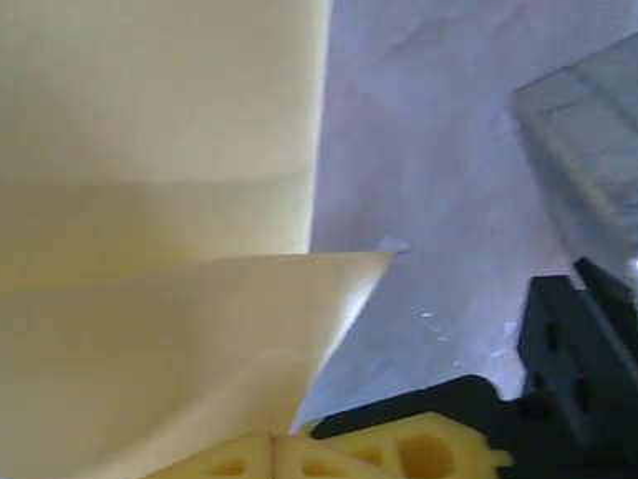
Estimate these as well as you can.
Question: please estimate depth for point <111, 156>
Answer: about 93 millimeters

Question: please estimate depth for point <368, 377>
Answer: about 161 millimeters

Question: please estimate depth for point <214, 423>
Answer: about 117 millimeters

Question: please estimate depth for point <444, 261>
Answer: about 174 millimeters

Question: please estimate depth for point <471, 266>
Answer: about 186 millimeters

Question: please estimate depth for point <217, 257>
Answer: about 113 millimeters

